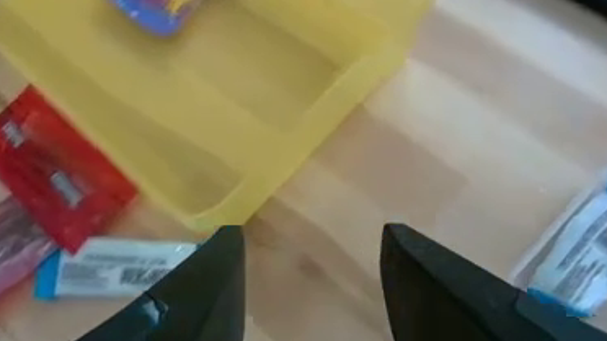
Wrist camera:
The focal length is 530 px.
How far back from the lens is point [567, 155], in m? 0.296 meters
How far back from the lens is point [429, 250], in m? 0.095 meters
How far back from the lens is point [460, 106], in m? 0.309 meters
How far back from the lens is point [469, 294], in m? 0.078 meters
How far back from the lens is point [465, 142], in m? 0.300 meters
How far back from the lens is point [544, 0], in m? 0.338 meters
